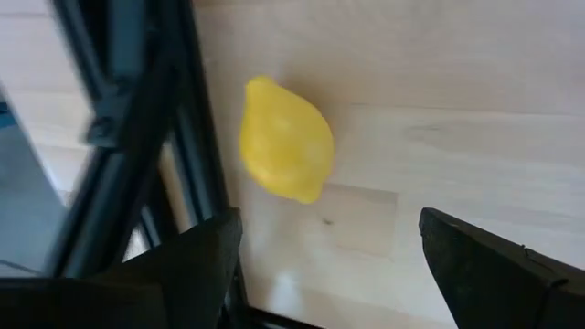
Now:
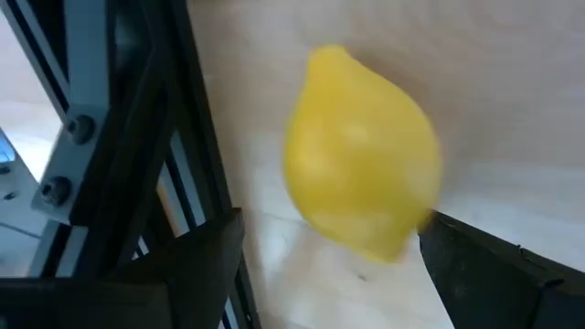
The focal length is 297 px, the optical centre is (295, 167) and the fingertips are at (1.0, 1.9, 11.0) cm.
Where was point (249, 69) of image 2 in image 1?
[238, 54]
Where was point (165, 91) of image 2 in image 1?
[177, 68]
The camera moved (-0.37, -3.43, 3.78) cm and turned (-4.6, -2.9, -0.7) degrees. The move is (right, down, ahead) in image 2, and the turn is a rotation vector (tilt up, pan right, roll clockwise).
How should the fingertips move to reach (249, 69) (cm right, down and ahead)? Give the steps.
Match in image 1: (238, 54)
Lens distortion: small
Corrected for the turn = (238, 54) rotated by (4.6, 2.9, 0.7) degrees = (253, 26)
Disparity in y = 26 - 69 = -43 px
Pixels from centre = 26 - 167 = -141 px
Depth = (focal length · move down - pixels from centre · move ahead) / disparity = (297 · (-3.43) - (-141) · 3.78) / (-43) = (-1018.71 - (-532.98)) / (-43) = -485.73 / (-43) = 11.3 cm
Right of the camera = (x - centre x) · depth / focal length = (249 - 295) · 11.3 / 297 = -1.8 cm
Down from the camera = (y - centre y) · depth / focal length = (69 - 167) · 11.3 / 297 = -3.7 cm
From the fingertips = (right, down, depth) - fingertips = (-1.8, -3.7, 11.3) - (1.0, 1.9, 11.0) = (-2.8, -5.6, 0.3) cm
Between the fingers? no
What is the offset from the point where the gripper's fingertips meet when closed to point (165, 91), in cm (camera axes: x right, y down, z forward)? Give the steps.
Match in image 1: (177, 68)
Lens distortion: small
Corrected for the turn = (177, 68) rotated by (4.6, 2.9, 0.7) degrees = (192, 41)
Disparity in y = 41 - 91 = -50 px
Pixels from centre = 41 - 167 = -126 px
Depth = (focal length · move down - pixels from centre · move ahead) / disparity = (297 · (-3.43) - (-126) · 3.78) / (-50) = (-1018.71 - (-476.28)) / (-50) = -542.43 / (-50) = 10.8 cm
Right of the camera = (x - centre x) · depth / focal length = (165 - 295) · 10.8 / 297 = -4.7 cm
Down from the camera = (y - centre y) · depth / focal length = (91 - 167) · 10.8 / 297 = -2.8 cm
From the fingertips = (right, down, depth) - fingertips = (-4.7, -2.8, 10.8) - (1.0, 1.9, 11.0) = (-5.7, -4.7, -0.2) cm
Between the fingers? no
